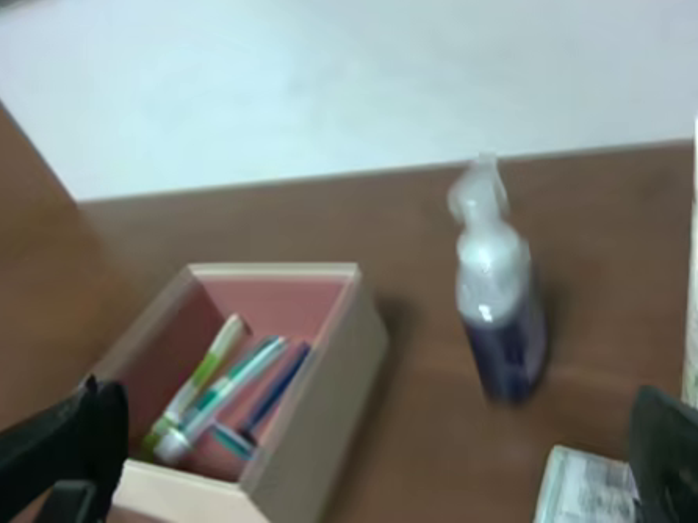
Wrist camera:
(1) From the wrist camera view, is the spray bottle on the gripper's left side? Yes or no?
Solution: no
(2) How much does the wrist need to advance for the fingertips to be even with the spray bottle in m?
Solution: 0.21
